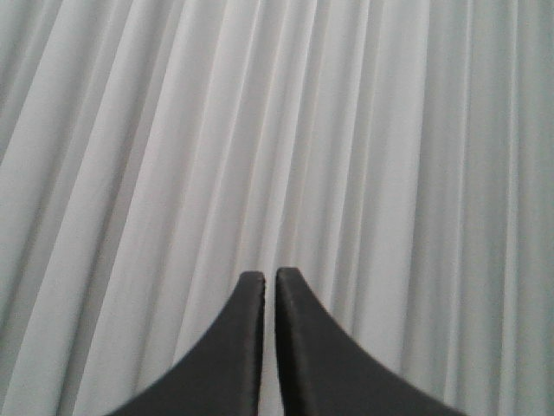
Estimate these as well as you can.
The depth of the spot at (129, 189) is 33.2 inches.
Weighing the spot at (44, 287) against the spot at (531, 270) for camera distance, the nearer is the spot at (44, 287).
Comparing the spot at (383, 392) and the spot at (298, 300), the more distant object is the spot at (298, 300).
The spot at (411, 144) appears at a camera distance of 37.1 inches.
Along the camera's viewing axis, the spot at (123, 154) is 33.4 inches out.
